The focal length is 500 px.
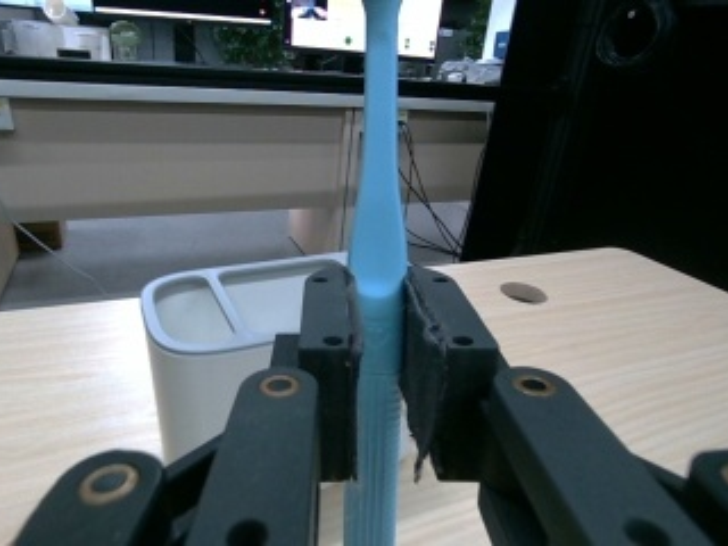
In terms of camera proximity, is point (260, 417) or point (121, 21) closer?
point (260, 417)

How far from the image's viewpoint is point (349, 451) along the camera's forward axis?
81 millimetres

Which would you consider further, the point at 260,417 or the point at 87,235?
the point at 87,235

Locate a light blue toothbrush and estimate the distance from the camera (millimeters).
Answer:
(378, 228), 98 millimeters

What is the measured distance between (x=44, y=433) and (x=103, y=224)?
6.769ft

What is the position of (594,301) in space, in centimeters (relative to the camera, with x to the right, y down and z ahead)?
(24.7, 3.1, 54.3)

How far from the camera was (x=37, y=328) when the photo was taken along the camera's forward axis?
38.2 centimetres

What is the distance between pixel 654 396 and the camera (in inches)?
15.93

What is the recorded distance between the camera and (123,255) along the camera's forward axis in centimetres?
185.8

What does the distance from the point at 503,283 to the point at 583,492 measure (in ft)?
1.711

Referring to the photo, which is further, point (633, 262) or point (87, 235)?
point (87, 235)

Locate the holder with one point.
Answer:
(219,342)

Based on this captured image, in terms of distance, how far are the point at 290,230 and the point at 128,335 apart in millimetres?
1825

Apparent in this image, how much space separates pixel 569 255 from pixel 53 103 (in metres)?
1.249

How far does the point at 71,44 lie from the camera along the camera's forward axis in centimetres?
132.1

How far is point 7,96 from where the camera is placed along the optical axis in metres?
1.147

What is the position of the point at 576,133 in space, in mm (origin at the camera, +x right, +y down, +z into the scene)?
(568, -375, 1351)

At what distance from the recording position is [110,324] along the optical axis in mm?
398

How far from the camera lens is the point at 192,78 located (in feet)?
3.120
